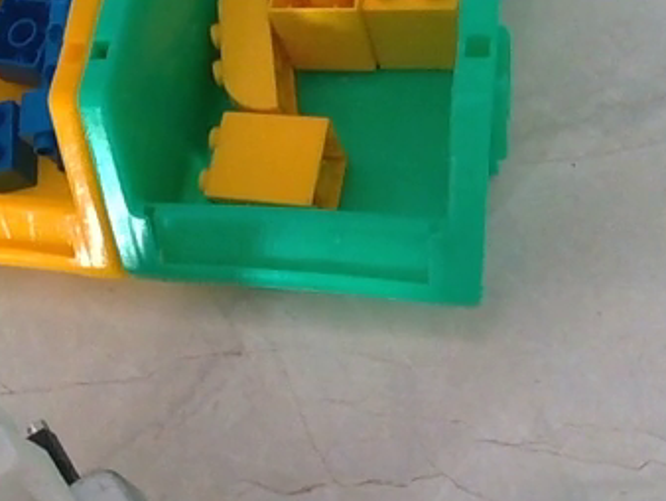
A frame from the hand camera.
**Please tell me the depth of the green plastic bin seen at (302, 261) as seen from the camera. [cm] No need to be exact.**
Approx. 24 cm.

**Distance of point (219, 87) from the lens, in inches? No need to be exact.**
Approx. 12 in.

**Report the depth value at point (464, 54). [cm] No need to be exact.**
Approx. 21 cm.

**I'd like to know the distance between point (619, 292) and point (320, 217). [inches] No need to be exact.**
Approx. 4 in.

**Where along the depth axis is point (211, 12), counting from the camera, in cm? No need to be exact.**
Approx. 29 cm.

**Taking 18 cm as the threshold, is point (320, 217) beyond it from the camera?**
Yes.

